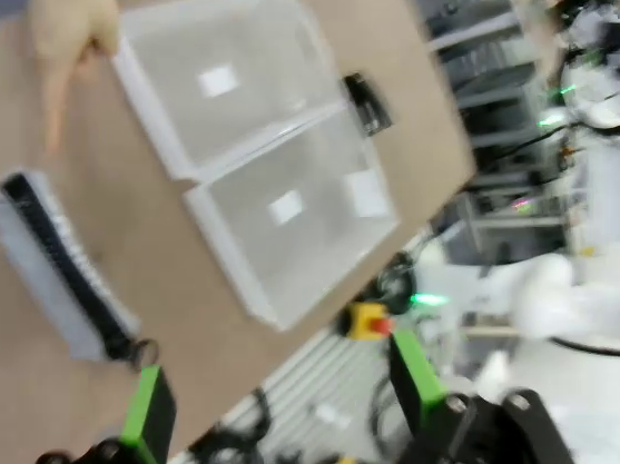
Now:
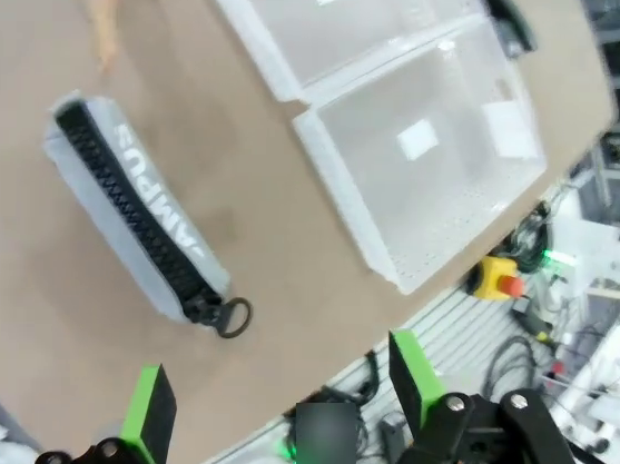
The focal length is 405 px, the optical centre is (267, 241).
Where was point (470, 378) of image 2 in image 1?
[356, 412]
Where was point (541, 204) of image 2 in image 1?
[402, 254]
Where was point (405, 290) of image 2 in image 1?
[282, 328]
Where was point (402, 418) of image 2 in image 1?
[295, 452]
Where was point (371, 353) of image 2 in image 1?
[258, 392]
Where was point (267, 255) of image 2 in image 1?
[167, 306]
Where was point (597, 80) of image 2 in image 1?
[452, 144]
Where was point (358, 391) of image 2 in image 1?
[254, 428]
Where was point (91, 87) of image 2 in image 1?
[26, 161]
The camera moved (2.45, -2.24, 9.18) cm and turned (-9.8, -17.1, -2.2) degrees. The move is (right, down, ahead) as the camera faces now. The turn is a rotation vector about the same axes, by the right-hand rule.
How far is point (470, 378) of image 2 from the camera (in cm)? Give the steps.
Match in image 1: (356, 412)
Lens distortion: too large to triangulate
Estimated depth ≈ 74.8 cm
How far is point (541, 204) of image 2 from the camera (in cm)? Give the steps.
Match in image 1: (402, 254)
Lens distortion: too large to triangulate
Estimated depth ≈ 70.7 cm
